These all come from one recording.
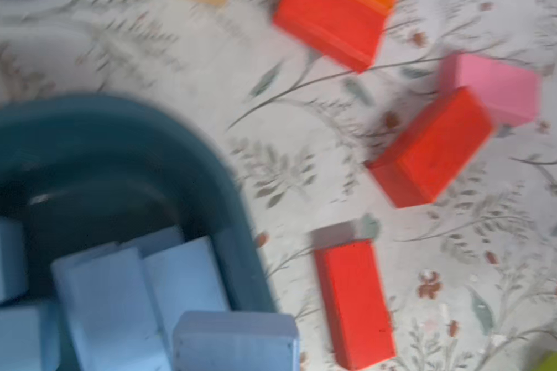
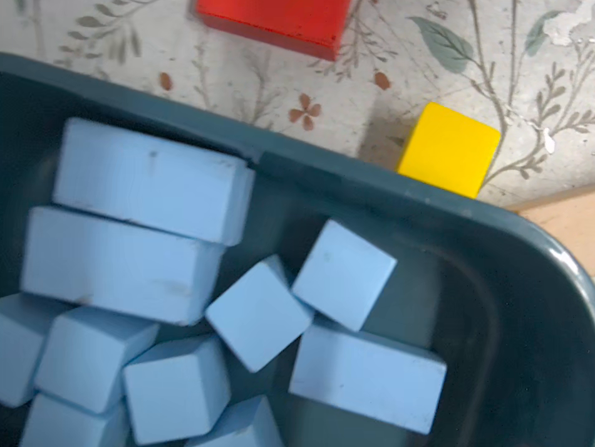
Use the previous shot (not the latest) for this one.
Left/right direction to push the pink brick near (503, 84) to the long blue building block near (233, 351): left.
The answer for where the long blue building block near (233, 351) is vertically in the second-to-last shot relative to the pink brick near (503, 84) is down.
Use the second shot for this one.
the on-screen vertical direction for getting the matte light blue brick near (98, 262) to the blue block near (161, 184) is up
